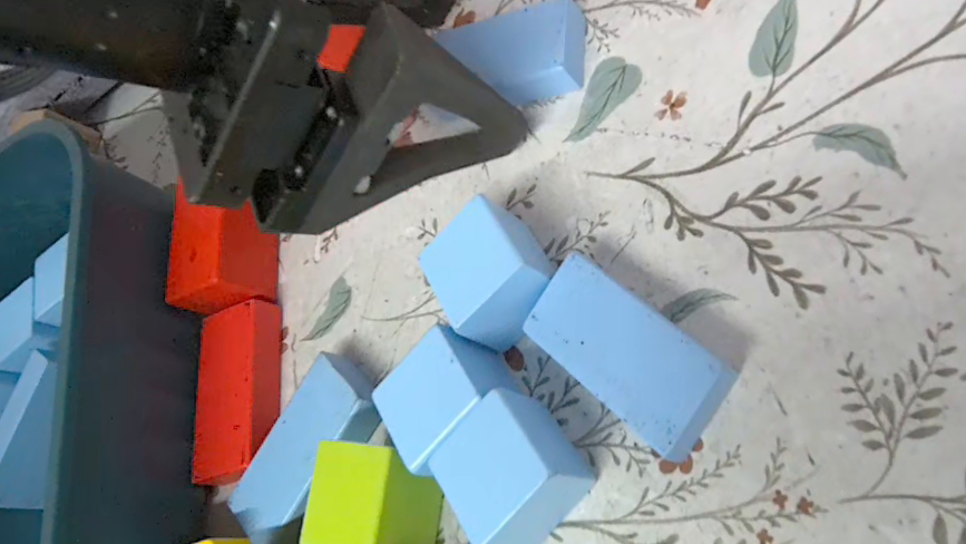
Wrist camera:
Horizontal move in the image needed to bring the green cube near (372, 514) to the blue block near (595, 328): right.
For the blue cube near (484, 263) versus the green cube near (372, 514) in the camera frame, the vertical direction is up.
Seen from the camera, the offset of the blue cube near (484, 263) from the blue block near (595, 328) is 0.03 m to the left, 0.02 m up and 0.01 m forward.
